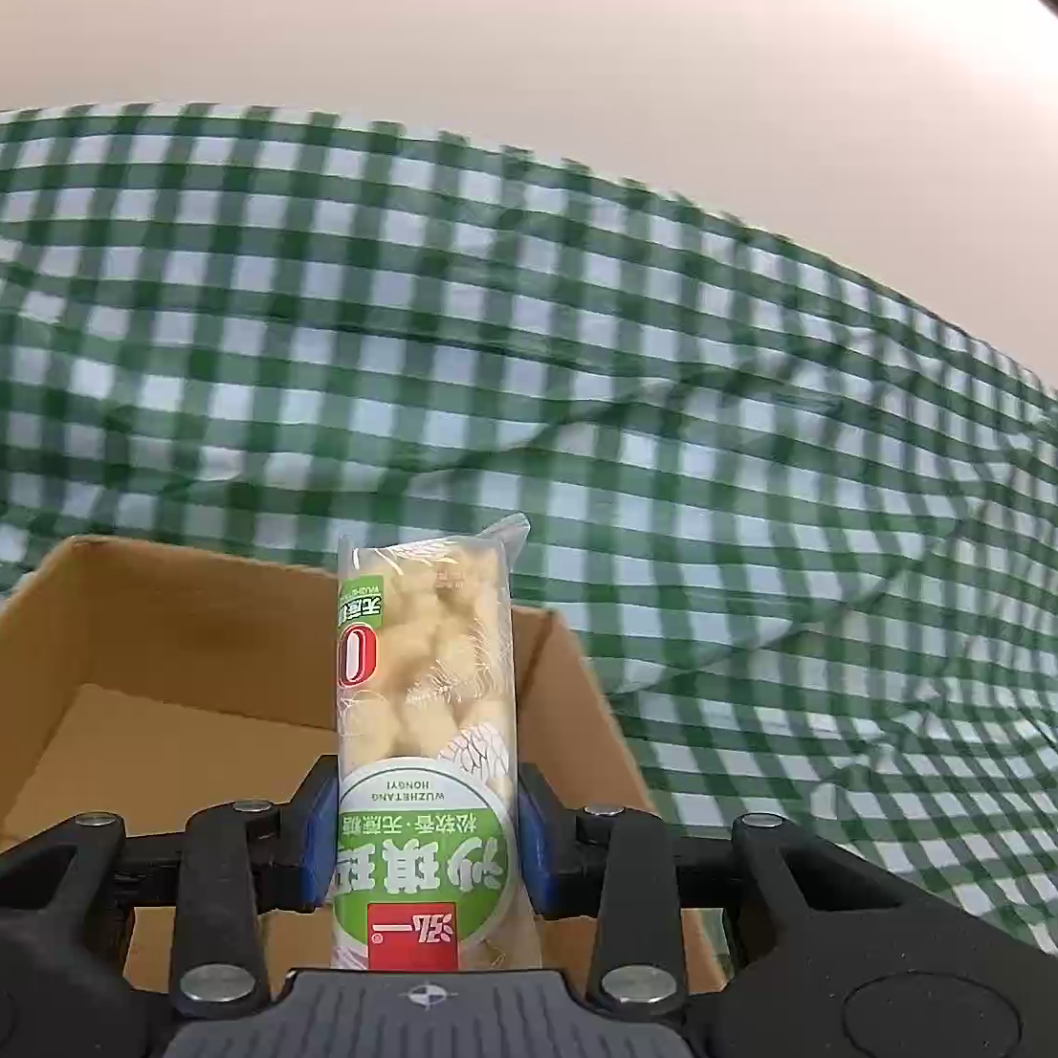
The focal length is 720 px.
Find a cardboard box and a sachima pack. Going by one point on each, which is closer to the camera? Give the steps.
Cardboard box: pixel (208, 656), depth ≈ 40.7 cm
Sachima pack: pixel (425, 733), depth ≈ 13.3 cm
Depths: 13.3 < 40.7
Answer: sachima pack
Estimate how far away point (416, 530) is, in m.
0.610
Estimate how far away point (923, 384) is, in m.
0.646
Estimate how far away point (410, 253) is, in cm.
56.7
